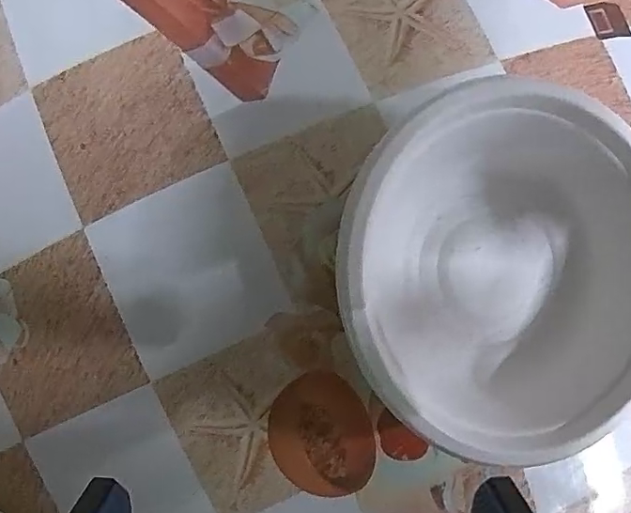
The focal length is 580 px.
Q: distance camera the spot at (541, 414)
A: 21.0 cm
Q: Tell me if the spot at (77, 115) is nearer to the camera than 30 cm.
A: yes
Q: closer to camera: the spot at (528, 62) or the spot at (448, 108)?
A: the spot at (448, 108)
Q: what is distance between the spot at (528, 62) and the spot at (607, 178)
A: 7.9 cm
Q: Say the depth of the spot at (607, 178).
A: 21.2 cm
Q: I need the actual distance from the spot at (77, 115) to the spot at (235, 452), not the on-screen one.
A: 16.1 cm
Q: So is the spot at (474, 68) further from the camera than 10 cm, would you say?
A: yes
